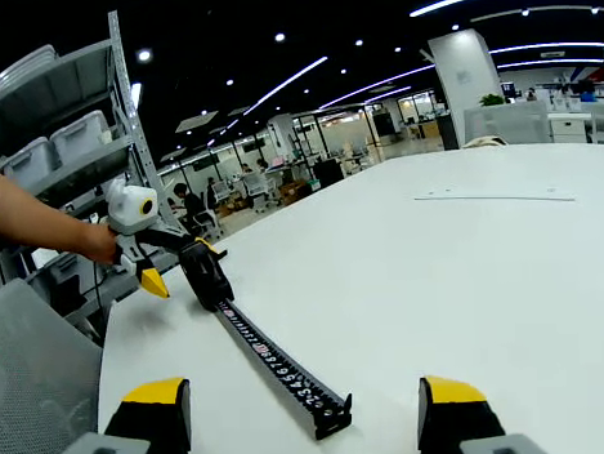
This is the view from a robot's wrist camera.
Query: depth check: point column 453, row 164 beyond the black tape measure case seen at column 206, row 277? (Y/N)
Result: Y.
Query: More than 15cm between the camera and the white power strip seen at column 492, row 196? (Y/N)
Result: Y.
